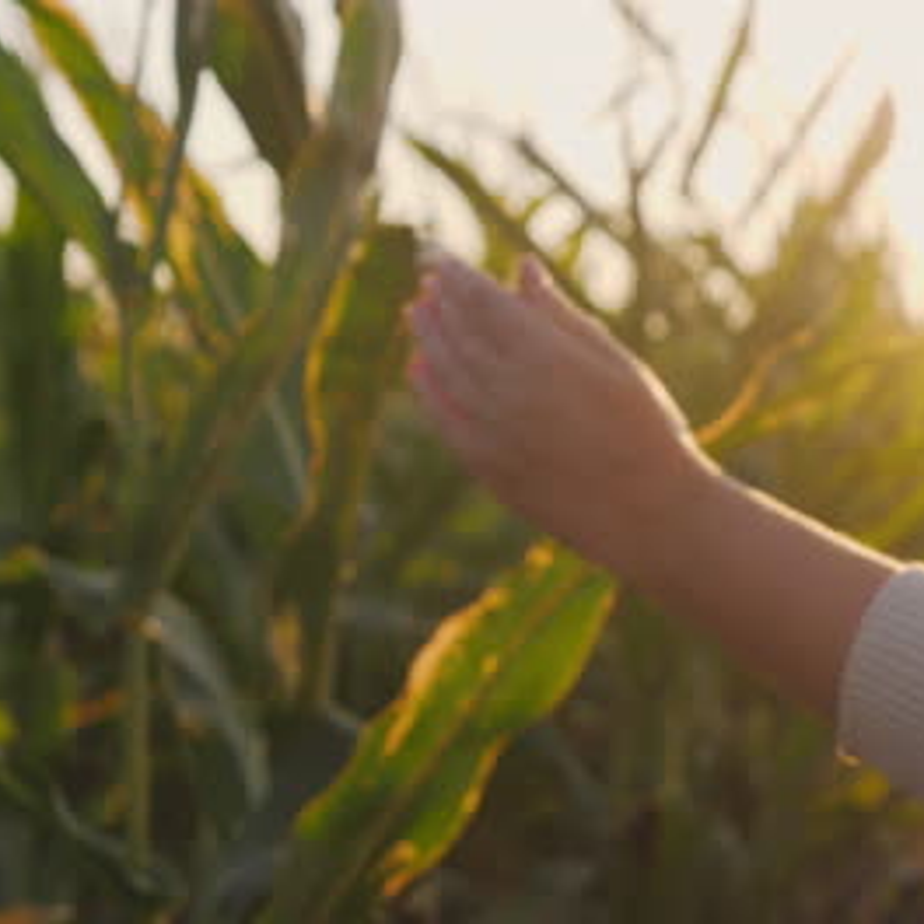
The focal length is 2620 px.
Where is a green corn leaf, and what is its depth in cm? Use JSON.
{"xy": [344, 442], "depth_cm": 117.9}
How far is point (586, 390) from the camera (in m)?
1.17
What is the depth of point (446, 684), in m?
1.22
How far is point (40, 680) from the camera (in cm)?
160.4
